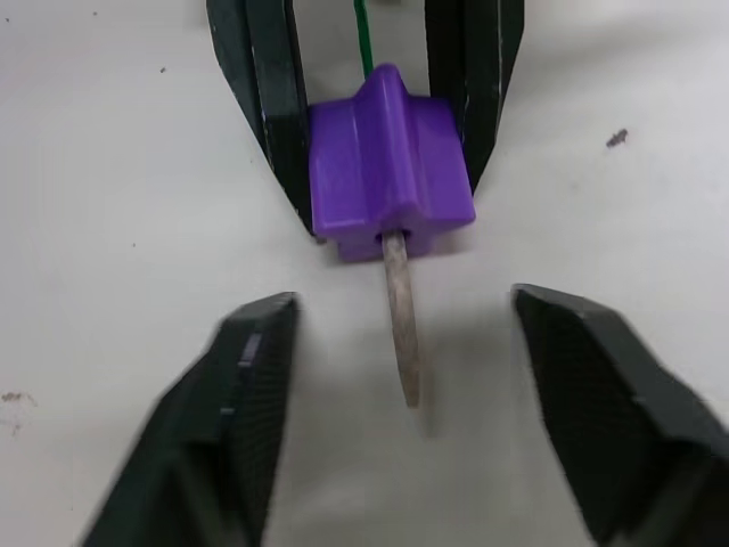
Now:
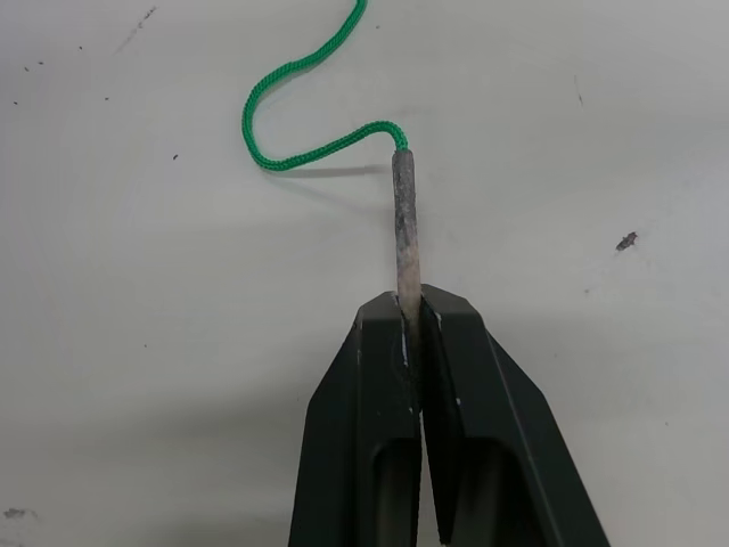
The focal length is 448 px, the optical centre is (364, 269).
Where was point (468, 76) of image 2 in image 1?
out of view
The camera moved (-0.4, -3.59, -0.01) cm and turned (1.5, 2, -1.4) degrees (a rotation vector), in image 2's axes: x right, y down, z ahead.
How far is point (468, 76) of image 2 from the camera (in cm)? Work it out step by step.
Match in image 1: out of view, so can't triangulate
Estimated depth: about 12.3 cm
